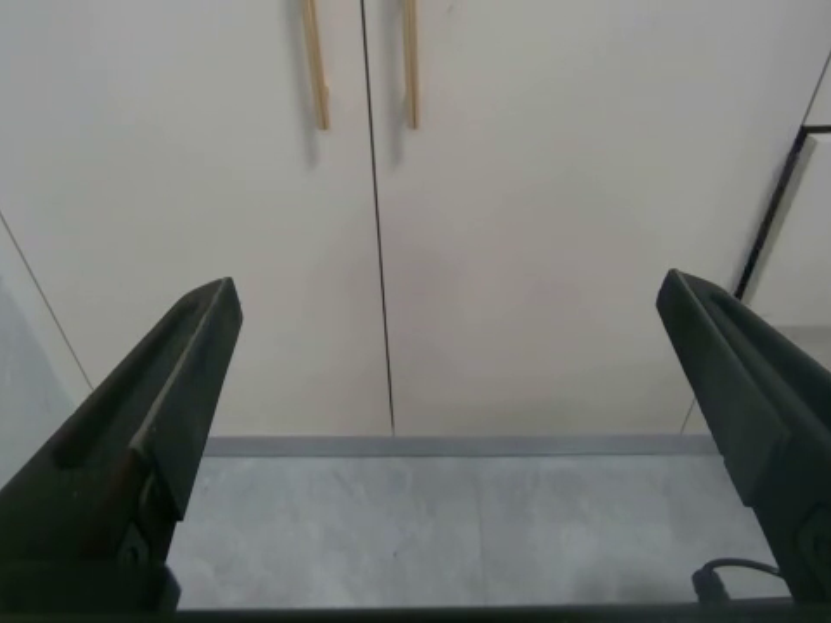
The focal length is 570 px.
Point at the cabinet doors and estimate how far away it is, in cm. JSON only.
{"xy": [553, 206], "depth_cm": 57.1}
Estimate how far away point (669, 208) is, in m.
0.571
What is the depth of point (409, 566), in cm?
75.9
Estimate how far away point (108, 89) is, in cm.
50.2
